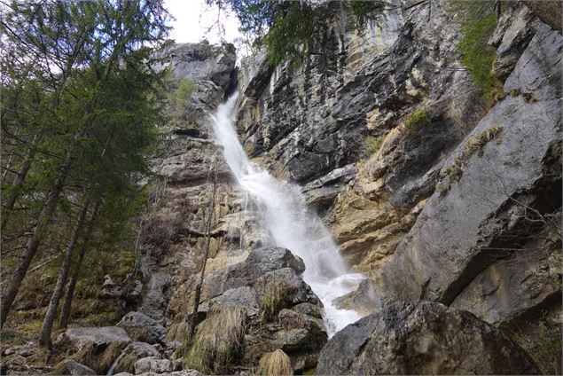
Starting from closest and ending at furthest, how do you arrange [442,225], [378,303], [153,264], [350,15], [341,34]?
[350,15] < [442,225] < [378,303] < [153,264] < [341,34]

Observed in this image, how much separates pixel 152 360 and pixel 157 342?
243 centimetres

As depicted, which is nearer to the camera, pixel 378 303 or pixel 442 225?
pixel 442 225

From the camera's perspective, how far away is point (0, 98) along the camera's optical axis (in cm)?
789

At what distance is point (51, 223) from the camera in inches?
318

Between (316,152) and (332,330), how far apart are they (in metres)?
11.7

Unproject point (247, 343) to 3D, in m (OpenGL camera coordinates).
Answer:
(-0.70, -3.22, -7.18)

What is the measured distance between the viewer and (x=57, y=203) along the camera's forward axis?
7426 mm

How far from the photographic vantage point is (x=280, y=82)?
925 inches

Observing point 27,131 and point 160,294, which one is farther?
point 160,294

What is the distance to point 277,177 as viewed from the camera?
2122 centimetres

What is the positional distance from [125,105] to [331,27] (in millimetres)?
5909

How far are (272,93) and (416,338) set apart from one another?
22.3m

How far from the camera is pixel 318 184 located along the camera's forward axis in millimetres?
18000

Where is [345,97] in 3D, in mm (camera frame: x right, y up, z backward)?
(3349, 4768, -18188)

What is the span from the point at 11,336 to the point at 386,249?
11.7 metres

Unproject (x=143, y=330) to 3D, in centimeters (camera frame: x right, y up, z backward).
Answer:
(-345, -355, -866)

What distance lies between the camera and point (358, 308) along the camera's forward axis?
383 inches

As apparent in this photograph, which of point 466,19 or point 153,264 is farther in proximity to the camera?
point 153,264

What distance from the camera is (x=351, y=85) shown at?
1802 centimetres

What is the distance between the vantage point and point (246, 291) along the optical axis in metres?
9.54

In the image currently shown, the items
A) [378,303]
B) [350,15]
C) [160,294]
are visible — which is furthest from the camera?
[160,294]

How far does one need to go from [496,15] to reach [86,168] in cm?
1068
